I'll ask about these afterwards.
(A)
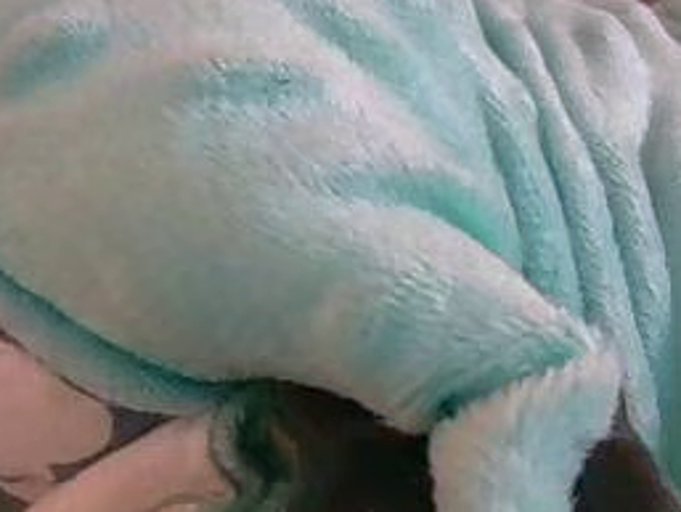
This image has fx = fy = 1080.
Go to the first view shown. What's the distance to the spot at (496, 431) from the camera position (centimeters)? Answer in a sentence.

The range from the camera to the spot at (496, 431) is 6.8 cm.

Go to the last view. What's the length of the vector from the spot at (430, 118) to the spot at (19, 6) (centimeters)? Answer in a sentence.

Measured point to point, the spot at (430, 118) and the spot at (19, 6) are 4.0 cm apart.

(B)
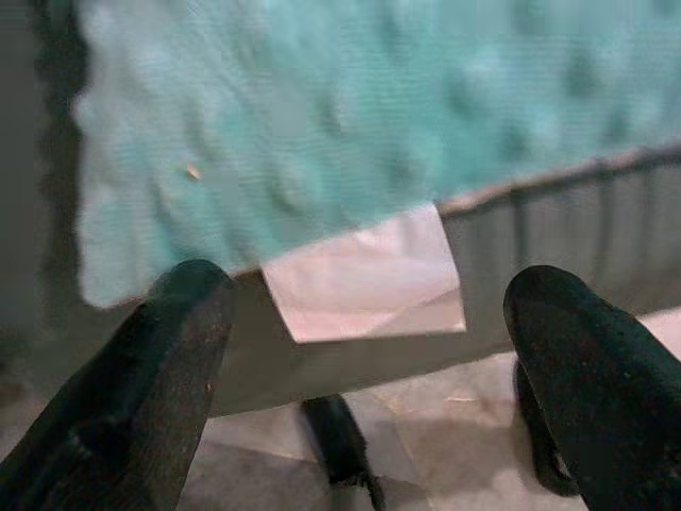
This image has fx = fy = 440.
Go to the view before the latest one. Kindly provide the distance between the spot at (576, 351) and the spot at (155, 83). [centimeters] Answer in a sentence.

Measured in 3D, the distance from the spot at (576, 351) to the spot at (155, 83) is 4.1 cm.

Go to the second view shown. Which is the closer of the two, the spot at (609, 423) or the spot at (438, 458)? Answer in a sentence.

In the comparison between the spot at (609, 423) and the spot at (438, 458), the closer to the camera is the spot at (609, 423).

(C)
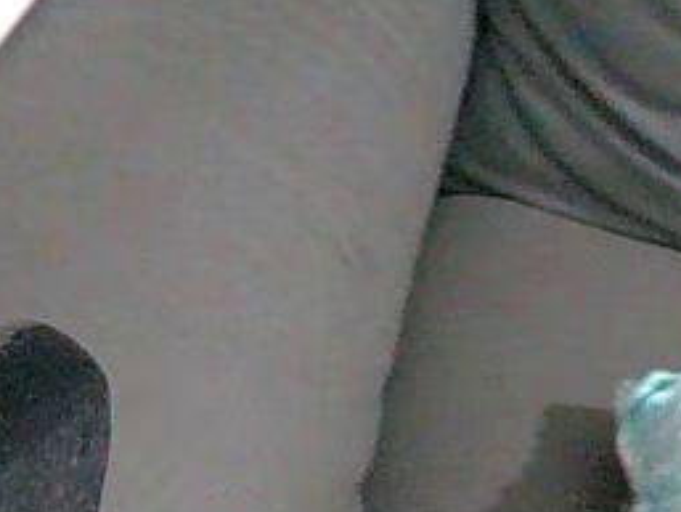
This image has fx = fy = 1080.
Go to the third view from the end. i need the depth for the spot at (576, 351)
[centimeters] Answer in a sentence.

The estimated depth of the spot at (576, 351) from the camera is 7.4 cm.

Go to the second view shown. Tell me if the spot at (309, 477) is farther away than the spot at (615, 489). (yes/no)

Yes.

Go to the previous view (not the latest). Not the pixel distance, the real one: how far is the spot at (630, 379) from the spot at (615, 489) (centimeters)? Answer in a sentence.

Taking depth into account, the spot at (630, 379) and the spot at (615, 489) are 1.8 cm apart.

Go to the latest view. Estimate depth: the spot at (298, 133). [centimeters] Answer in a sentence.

The spot at (298, 133) lies at roughly 43.9 cm from the camera.

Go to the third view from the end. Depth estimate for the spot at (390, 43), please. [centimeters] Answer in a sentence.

The camera is separated from the spot at (390, 43) by 10.6 cm.

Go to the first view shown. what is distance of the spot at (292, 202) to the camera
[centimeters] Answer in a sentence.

The distance between the camera and the spot at (292, 202) comes out to 8.1 cm.

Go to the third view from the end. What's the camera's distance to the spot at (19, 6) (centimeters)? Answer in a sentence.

The spot at (19, 6) appears at a camera distance of 10.4 cm.

